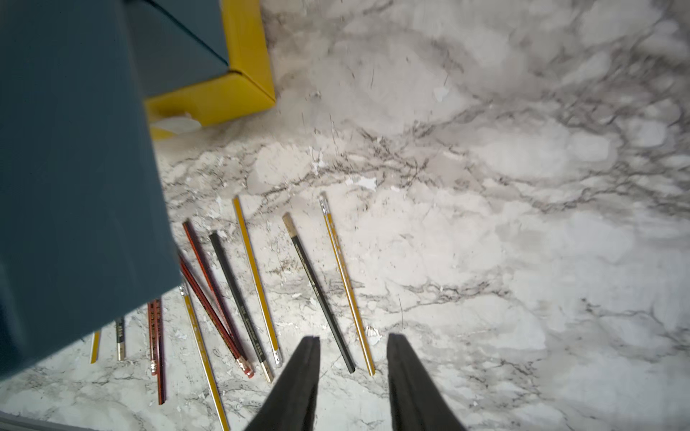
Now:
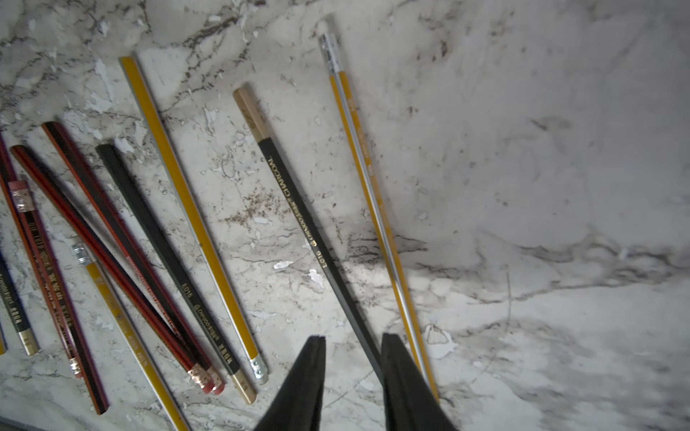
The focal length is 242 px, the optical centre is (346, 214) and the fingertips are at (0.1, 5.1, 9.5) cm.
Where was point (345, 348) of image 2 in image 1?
[327, 342]
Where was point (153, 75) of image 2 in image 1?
[244, 205]
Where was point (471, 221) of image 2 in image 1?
[382, 273]
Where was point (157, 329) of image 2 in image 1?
[222, 334]
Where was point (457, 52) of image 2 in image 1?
[371, 209]
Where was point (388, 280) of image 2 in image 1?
[347, 302]
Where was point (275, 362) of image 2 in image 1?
[287, 354]
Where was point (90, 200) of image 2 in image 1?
[197, 259]
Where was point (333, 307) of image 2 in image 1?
[321, 318]
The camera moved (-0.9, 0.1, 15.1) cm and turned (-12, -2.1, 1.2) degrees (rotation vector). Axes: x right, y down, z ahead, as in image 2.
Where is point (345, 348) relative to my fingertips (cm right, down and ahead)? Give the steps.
Match in image 1: (327, 342)
Lens distortion: small, but non-square pixels can throw off triangulation
Depth by eye ≈ 14.3 cm
Right of the camera ≈ -0.1 cm
Down from the camera ≈ 7.4 cm
Offset = (right, down, depth) - fingertips = (-0.1, 7.4, 14.3) - (0.1, 5.1, 9.5) = (-0.2, 2.3, 4.8) cm
Is that point where the fingertips would close? no
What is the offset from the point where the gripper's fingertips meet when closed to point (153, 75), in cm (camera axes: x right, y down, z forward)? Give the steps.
Match in image 1: (244, 205)
Lens distortion: small
Corrected for the turn = (244, 205) rotated by (12, 2.1, -1.2) degrees = (251, 156)
Shift in x = 251 - 153 = 98 px
Pixels from centre = 251 - 346 = -95 px
Depth = (focal length * move right - pixels from centre * move ahead) / shift = (242 * (-0.9) - (-95) * 15.1) / 98 = (-217.8 - (-1434.5)) / 98 = 1216.7 / 98 = 12.4 cm
Right of the camera ≈ -10.0 cm
Down from the camera ≈ -6.7 cm
Offset = (right, down, depth) - fingertips = (-10.0, -6.7, 12.4) - (0.1, 5.1, 9.5) = (-10.1, -11.8, 2.9) cm
Is that point where the fingertips would close? no
